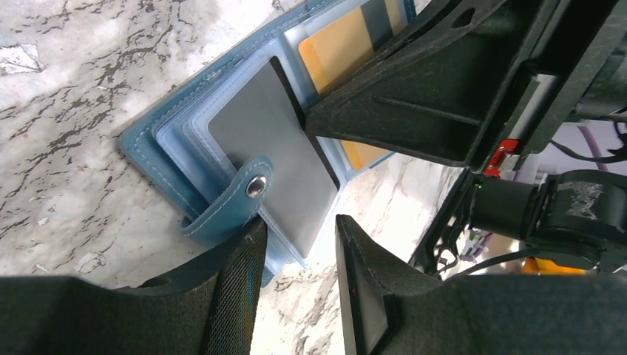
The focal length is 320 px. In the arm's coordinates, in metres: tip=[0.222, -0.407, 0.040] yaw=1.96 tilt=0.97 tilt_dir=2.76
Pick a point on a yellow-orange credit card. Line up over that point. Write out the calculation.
Yellow-orange credit card: at (341, 44)
Going straight down, the gripper lands at: (282, 214)
Offset right in the picture: about 0.037 m
Offset up in the picture: about 0.082 m
Picture right, in the arm's axes = (cos(yaw), sin(yaw)) = (cos(1.96), sin(1.96)) = (-0.379, 0.925)
Picture up, in the arm's axes = (-sin(yaw), cos(yaw)) = (-0.925, -0.379)
Move = offset right * picture right + offset up * picture up = 0.037 * (-0.379, 0.925) + 0.082 * (-0.925, -0.379) = (-0.090, 0.003) m
New position = tip + move = (0.222, -0.407) + (-0.090, 0.003) = (0.132, -0.404) m
Distance to move = sqrt((-0.090)^2 + 0.003^2) = 0.090 m
Lined up to begin with (within 0.02 m)? 0.090 >= 0.02, so no
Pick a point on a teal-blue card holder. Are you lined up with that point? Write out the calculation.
Teal-blue card holder: at (148, 141)
Going straight down, the gripper lands at: (282, 214)
Offset right in the picture: about -0.055 m
Offset up in the picture: about 0.040 m
Picture right, in the arm's axes = (cos(yaw), sin(yaw)) = (cos(1.96), sin(1.96)) = (-0.379, 0.925)
Picture up, in the arm's axes = (-sin(yaw), cos(yaw)) = (-0.925, -0.379)
Move = offset right * picture right + offset up * picture up = -0.055 * (-0.379, 0.925) + 0.040 * (-0.925, -0.379) = (-0.016, -0.066) m
New position = tip + move = (0.222, -0.407) + (-0.016, -0.066) = (0.206, -0.473) m
Distance to move = sqrt((-0.016)^2 + (-0.066)^2) = 0.068 m
Lined up (within 0.02 m)? 0.068 >= 0.02, so no
